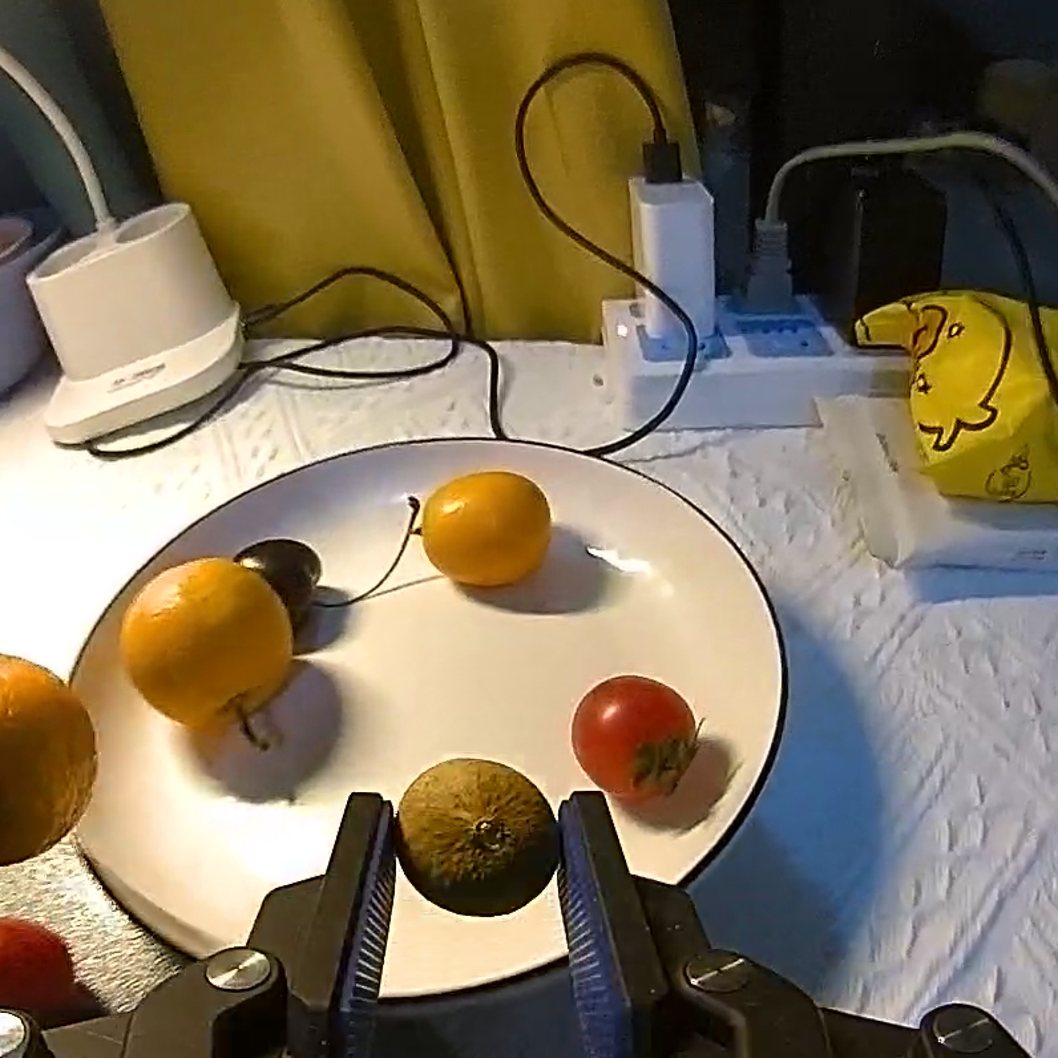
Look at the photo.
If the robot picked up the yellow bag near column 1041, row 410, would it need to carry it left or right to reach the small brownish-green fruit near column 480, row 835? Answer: left
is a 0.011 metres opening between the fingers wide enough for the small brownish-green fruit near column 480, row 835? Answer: No.
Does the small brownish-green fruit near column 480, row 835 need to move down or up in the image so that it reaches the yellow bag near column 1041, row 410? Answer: up
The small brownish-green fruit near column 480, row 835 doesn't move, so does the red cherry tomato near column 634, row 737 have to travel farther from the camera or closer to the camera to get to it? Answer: closer
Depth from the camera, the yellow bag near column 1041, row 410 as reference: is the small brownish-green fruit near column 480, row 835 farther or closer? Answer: closer
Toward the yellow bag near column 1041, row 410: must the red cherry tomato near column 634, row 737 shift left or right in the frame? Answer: right
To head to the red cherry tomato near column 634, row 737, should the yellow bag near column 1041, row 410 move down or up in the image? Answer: down
